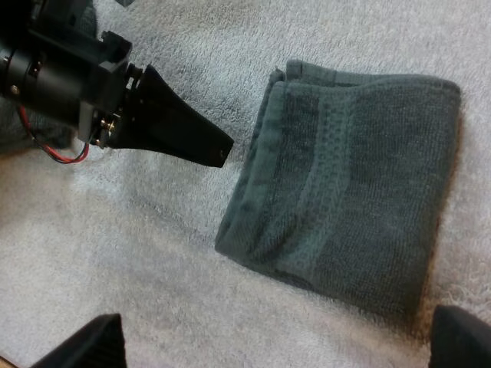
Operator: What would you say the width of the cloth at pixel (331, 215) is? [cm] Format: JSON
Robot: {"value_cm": 14.1}
